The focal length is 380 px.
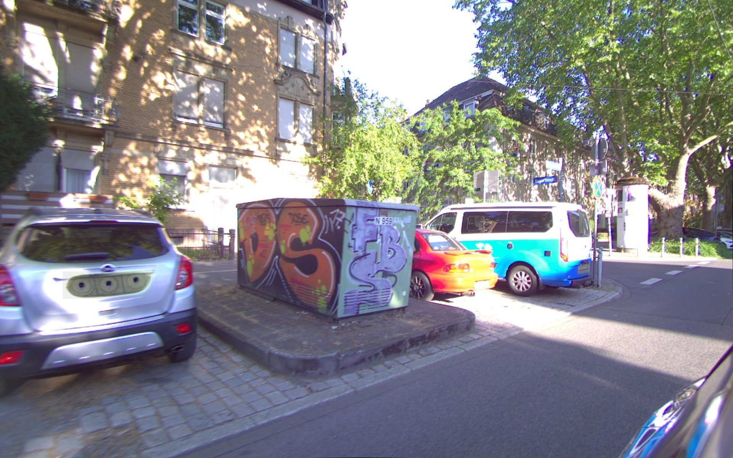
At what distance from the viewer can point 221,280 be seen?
9.09 meters

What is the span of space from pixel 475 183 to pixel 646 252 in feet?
43.5

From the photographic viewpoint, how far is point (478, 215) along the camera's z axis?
9355mm

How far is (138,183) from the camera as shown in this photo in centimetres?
1467

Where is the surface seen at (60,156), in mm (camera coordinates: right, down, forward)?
(-10424, -2262, 13122)

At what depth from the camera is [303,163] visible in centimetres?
1939

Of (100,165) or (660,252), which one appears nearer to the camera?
(100,165)

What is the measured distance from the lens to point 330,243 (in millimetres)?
4924

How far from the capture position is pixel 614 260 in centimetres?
1572

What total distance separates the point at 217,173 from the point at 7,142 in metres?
8.28

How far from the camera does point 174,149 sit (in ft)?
50.6

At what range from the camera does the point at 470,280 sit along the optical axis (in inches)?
273

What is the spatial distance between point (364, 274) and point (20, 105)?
31.6 ft

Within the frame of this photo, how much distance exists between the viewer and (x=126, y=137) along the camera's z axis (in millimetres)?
14350

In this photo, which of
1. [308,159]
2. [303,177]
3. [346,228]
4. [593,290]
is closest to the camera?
[346,228]

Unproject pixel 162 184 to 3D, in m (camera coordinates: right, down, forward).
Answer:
(-8.23, -1.61, 15.64)

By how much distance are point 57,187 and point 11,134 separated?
310cm

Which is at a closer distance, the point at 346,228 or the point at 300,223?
the point at 346,228

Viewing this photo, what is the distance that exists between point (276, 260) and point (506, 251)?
215 inches

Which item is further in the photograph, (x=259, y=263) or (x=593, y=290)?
(x=593, y=290)

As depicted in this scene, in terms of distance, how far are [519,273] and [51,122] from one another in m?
14.8

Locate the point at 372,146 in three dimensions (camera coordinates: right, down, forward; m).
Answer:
(0.49, -3.54, 17.82)

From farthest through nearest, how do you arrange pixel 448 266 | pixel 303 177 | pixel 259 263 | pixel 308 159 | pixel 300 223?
pixel 303 177 > pixel 308 159 > pixel 448 266 > pixel 259 263 > pixel 300 223
